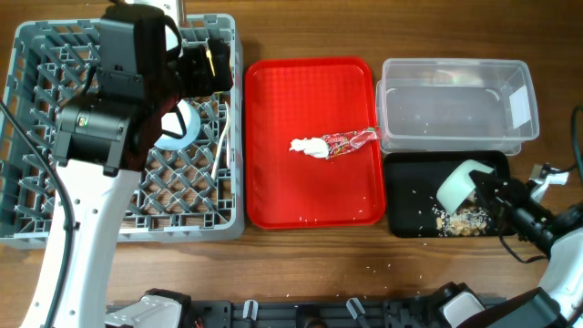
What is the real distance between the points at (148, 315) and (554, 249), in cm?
56.6
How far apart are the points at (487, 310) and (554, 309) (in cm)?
7.7
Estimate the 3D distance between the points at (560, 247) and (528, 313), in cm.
18.5
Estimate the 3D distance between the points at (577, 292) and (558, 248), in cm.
11.6
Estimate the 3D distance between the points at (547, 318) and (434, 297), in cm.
32.9
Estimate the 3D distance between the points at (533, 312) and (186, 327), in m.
0.529
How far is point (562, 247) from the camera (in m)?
0.552
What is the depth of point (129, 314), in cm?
56.9
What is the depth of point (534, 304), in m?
0.419
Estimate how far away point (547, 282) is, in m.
0.498
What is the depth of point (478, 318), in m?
0.480
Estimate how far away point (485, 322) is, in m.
0.454
